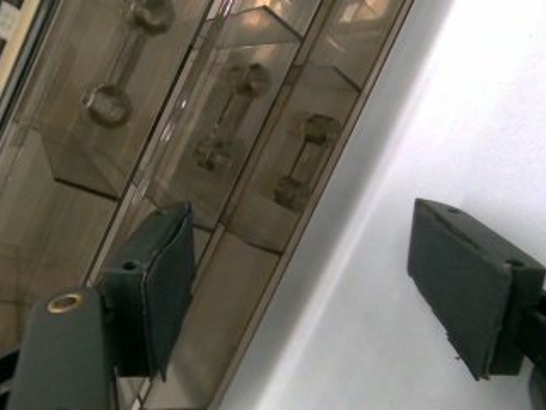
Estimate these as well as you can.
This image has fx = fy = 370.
Q1. Looking at this photo, is the spot at pixel x=239, y=65 or the spot at pixel x=125, y=298 farther from where the picture was taken? Format: JSON
A1. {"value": "spot at pixel x=239, y=65"}

Q2. In this picture, how far from the camera is the spot at pixel x=323, y=359, in centimeters? Format: JSON
A2. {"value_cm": 12.7}

Q3. How far are the spot at pixel x=157, y=291 and the spot at pixel x=492, y=23 from each other, in centimeters? Format: JSON
A3. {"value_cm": 12.9}

Q4. What is the distance between the camera and the spot at pixel x=492, y=23, in centimeters? Format: JSON
A4. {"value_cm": 12.0}

Q5. Please report the distance between the lens and the spot at pixel x=294, y=128. I need it in centimeters. Format: JSON
A5. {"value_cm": 13.2}

Q6. Along the viewing direction, how far away is the spot at pixel x=470, y=363, in centimeters? Format: JSON
A6. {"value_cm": 7.3}

Q7. i need the depth for the spot at pixel x=157, y=291
I need it in centimeters. Format: JSON
A7. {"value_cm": 7.0}

Q8. Find the real distance, not the image one, between the spot at pixel x=323, y=359 and the spot at pixel x=125, y=298. I need it in centimeters. Format: JSON
A8. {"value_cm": 8.4}

